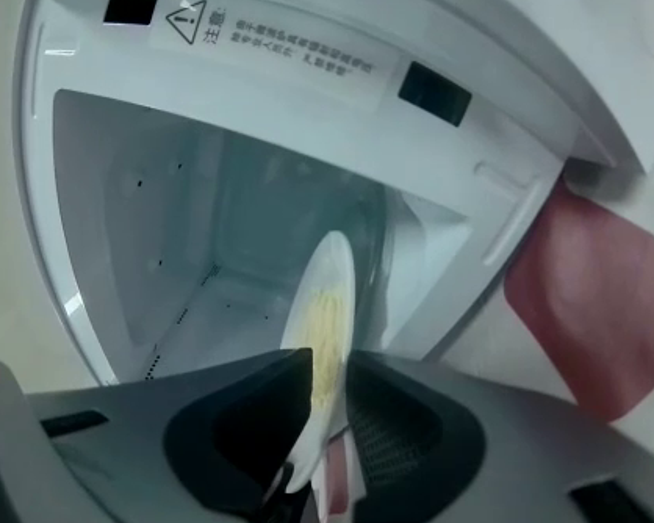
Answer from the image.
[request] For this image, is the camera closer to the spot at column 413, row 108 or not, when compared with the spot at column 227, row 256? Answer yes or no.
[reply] Yes
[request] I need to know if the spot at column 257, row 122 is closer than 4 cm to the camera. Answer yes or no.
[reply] No
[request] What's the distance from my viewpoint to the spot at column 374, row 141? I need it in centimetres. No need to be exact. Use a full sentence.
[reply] Seen from the camera, the spot at column 374, row 141 lies at a depth of 6 cm.
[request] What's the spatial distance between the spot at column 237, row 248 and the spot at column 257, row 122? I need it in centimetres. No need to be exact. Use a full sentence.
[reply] The spot at column 257, row 122 lies at a distance from the spot at column 237, row 248 of about 35 cm.
